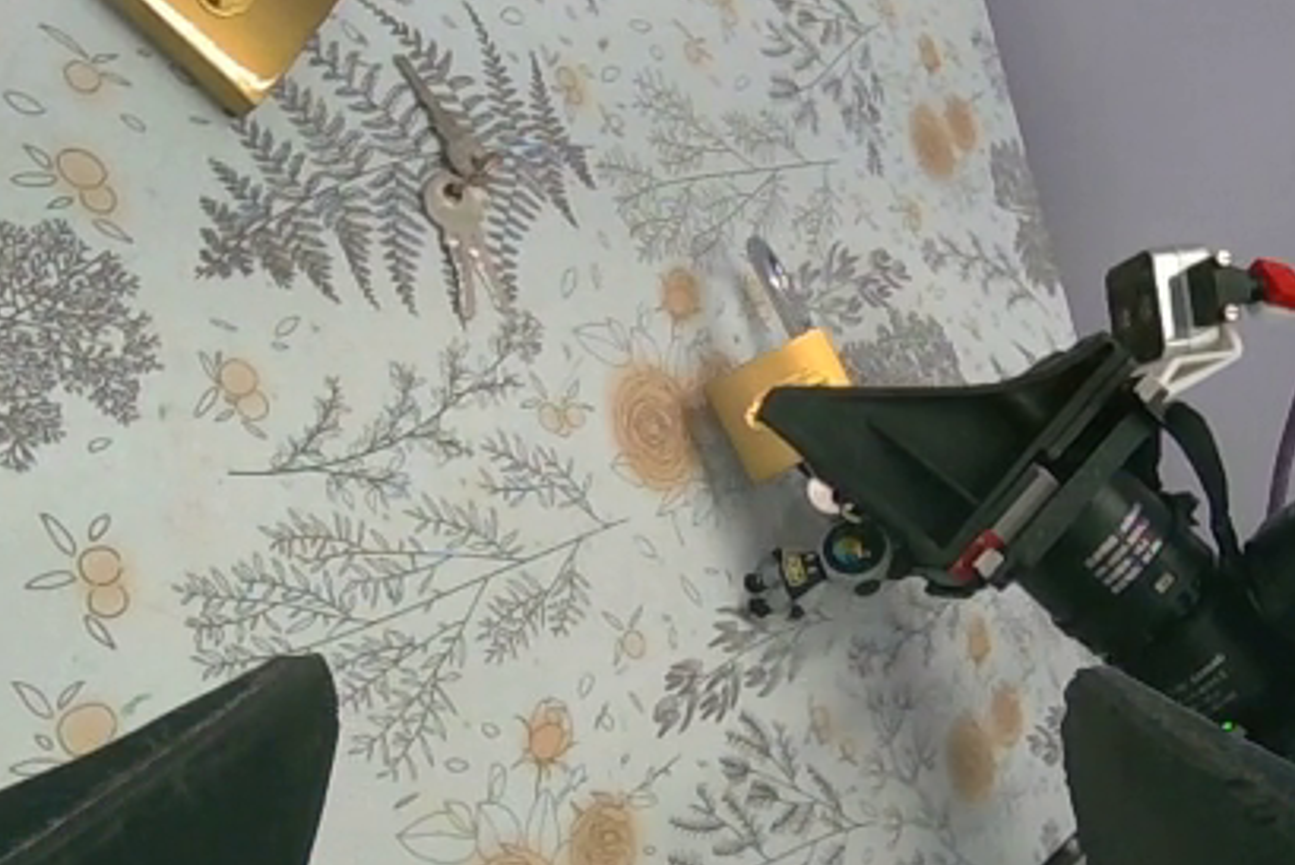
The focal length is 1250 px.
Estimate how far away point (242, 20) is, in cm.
31.7
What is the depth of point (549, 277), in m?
0.405
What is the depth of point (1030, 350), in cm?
66.4
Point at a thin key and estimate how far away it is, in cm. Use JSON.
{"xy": [467, 156], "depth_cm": 38.2}
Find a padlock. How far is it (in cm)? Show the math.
Pixel: (805, 362)
Opposite edges: (706, 392), (815, 327)
Size in pixels = sqrt((815 - 706)^2 + (392 - 327)^2) = 127 px
True size ≈ 4.6 cm
Depth = focal length * true size / size in pixels = 1250 * 4.6 / 127 = 45.3 cm
